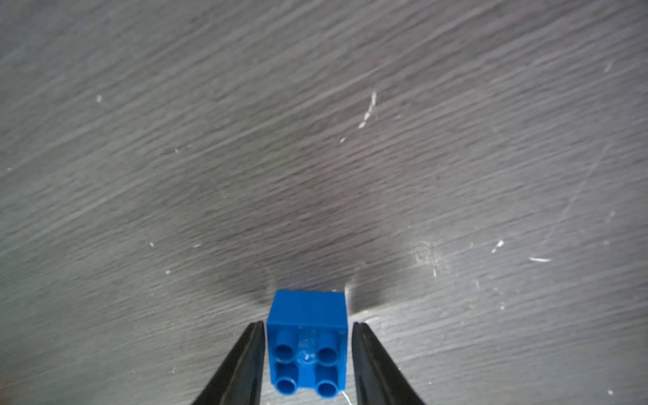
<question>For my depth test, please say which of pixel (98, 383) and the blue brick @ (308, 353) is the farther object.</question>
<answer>That would be pixel (98, 383).</answer>
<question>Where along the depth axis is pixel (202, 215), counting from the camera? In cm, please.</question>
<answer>Somewhere near 9.6 cm.</answer>
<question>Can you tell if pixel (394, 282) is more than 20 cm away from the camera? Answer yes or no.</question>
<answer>no</answer>
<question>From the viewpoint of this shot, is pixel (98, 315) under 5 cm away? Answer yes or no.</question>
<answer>no</answer>
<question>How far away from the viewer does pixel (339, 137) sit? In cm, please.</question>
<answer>Pixel (339, 137) sits about 8.2 cm away.</answer>
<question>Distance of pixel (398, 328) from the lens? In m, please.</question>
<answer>0.103 m from the camera.</answer>
